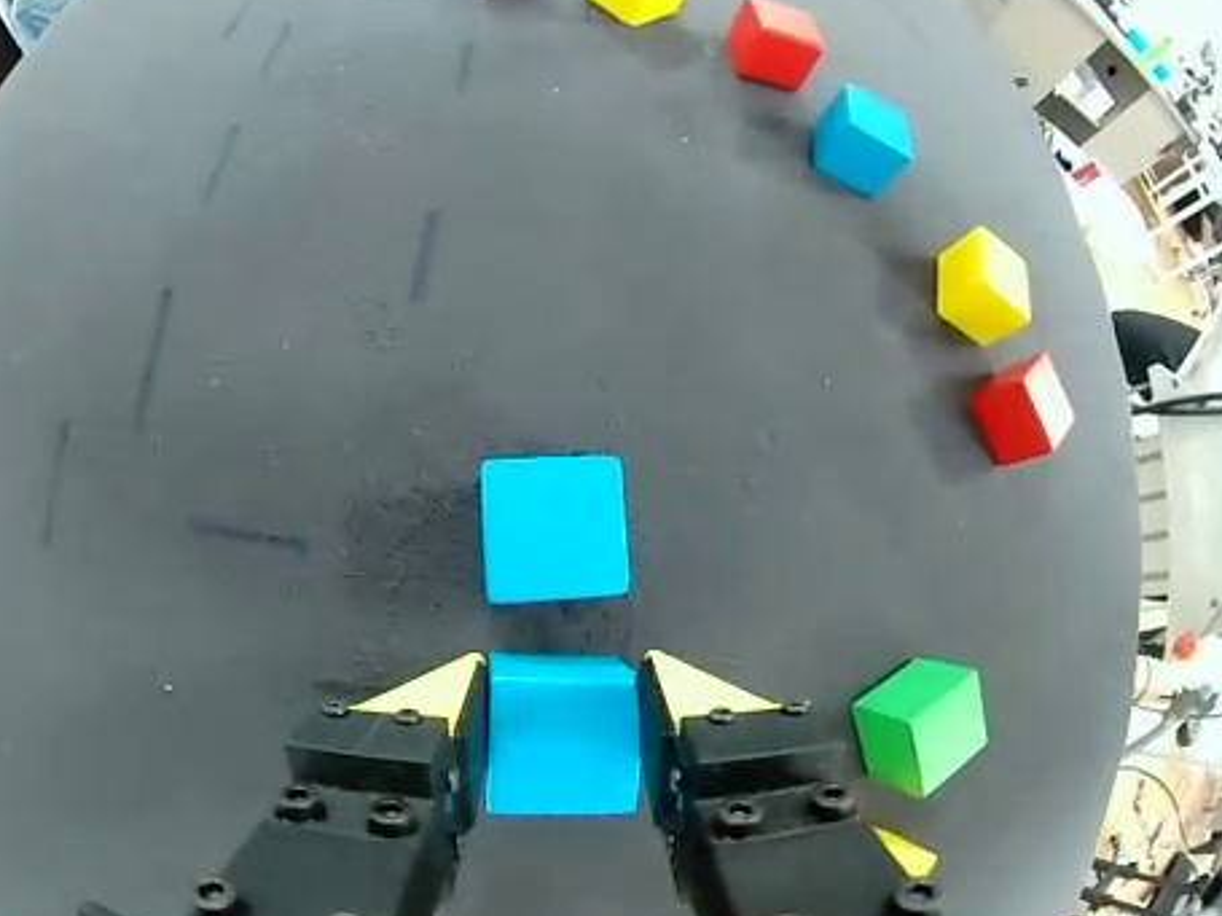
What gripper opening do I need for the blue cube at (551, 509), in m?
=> 0.030 m
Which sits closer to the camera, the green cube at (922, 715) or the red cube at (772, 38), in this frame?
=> the green cube
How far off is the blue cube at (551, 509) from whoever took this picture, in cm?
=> 11.8 cm
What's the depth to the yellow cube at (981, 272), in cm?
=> 15.8 cm
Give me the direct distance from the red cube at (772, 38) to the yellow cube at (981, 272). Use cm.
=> 12.2 cm
